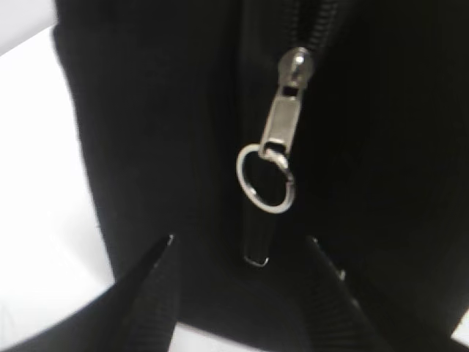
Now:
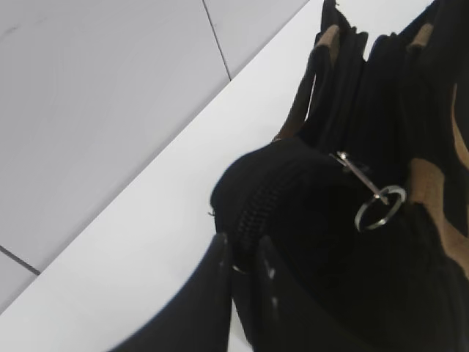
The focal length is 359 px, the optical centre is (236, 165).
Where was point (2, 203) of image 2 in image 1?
out of view
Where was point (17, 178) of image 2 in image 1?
out of view
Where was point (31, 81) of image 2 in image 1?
out of view
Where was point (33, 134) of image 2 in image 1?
out of view
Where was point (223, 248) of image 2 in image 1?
on the gripper
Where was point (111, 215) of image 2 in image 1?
out of view
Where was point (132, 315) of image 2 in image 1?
out of view
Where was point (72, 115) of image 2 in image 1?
out of view
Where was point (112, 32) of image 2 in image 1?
out of view
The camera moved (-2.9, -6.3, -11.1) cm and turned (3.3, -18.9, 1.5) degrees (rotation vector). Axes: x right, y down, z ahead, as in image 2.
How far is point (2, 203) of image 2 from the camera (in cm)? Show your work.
In image 1: out of view, so can't triangulate
Depth ≈ 39.7 cm
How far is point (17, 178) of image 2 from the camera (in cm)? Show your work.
In image 1: out of view, so can't triangulate
Depth ≈ 40.3 cm
